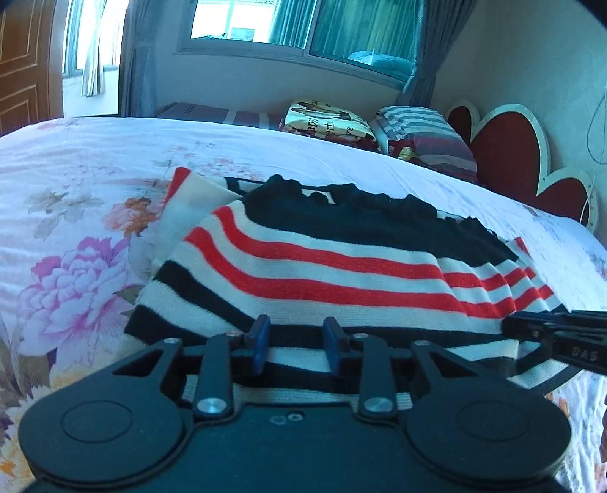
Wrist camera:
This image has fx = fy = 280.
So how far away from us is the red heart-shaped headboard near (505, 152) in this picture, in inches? roughly 49.0 in
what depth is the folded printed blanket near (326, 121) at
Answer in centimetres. roughly 127.7 cm
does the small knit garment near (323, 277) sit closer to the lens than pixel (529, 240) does yes
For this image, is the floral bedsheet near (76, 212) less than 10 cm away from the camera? no
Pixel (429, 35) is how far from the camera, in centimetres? roughly 131.8 cm
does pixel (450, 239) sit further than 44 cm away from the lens no
